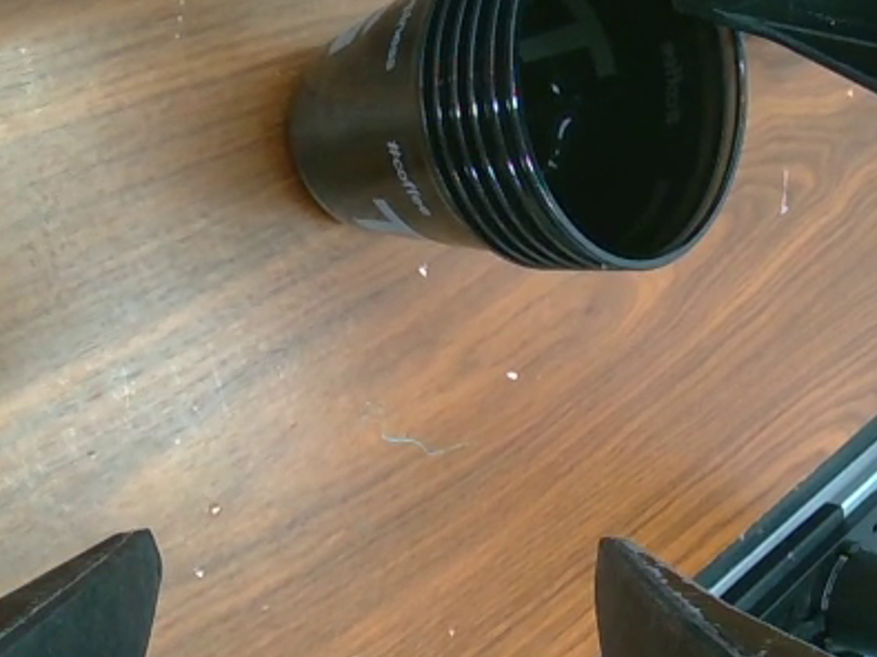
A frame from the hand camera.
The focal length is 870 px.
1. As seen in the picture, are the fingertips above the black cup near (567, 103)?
No.
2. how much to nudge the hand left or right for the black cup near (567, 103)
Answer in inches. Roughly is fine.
Right: 2 inches.
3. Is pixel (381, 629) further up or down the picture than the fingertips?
Down.
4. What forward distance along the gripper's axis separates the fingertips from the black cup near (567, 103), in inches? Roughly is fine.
6 inches.
